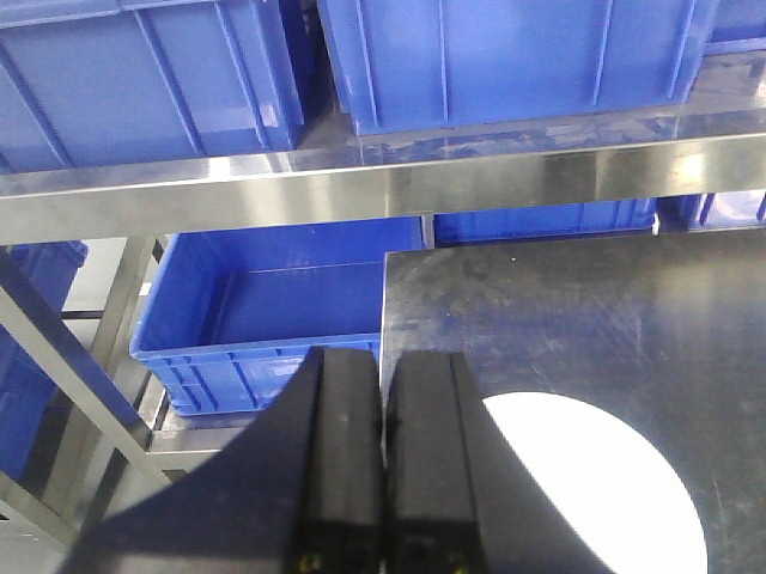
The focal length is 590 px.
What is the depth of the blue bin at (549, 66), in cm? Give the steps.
Physical size ≈ 28.5 cm
Opposite edges: (333, 66), (698, 66)
Size in the image = 698 - 333 = 365 px
Distance from the camera = focal length × physical size / size in the image = 590 × 28.5 / 365 = 46.1 cm
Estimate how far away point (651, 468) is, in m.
0.39
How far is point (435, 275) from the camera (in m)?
0.54
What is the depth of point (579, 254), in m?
0.54
